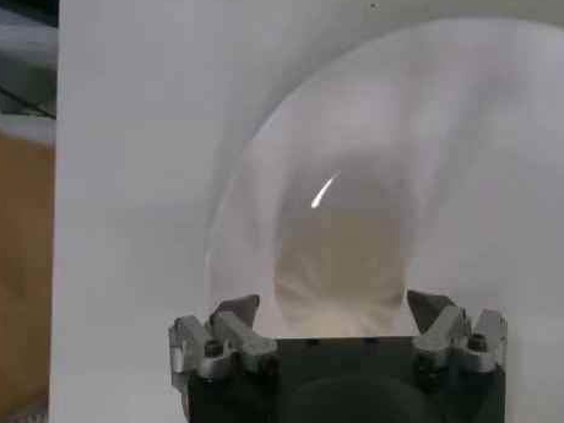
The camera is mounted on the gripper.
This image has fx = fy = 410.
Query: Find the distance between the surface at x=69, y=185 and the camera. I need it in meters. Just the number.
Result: 0.28
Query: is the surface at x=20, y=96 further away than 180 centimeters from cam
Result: No.
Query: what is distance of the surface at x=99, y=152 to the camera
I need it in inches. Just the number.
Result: 11
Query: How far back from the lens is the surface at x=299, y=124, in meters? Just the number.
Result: 0.24
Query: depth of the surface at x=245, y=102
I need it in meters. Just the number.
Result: 0.27
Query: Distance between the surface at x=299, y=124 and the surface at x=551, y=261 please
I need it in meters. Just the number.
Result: 0.18
